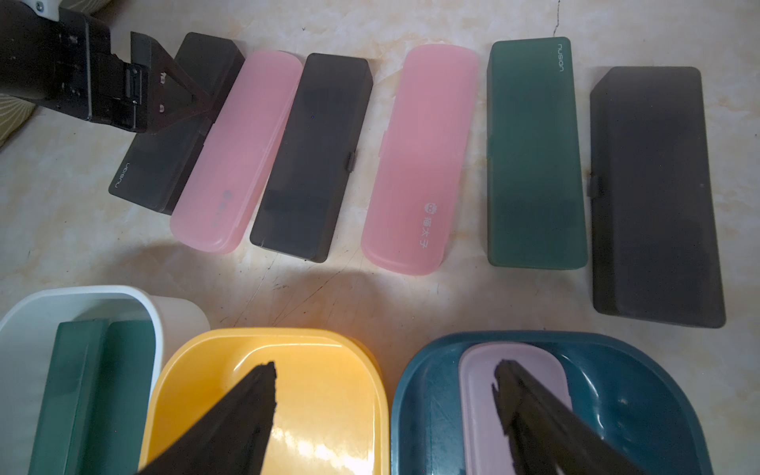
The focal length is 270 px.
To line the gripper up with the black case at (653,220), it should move 205 mm right and 5 mm up.
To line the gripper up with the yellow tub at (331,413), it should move 48 mm left and 140 mm down.
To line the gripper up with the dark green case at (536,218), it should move 123 mm right and 0 mm up.
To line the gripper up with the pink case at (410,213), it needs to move 20 mm right.
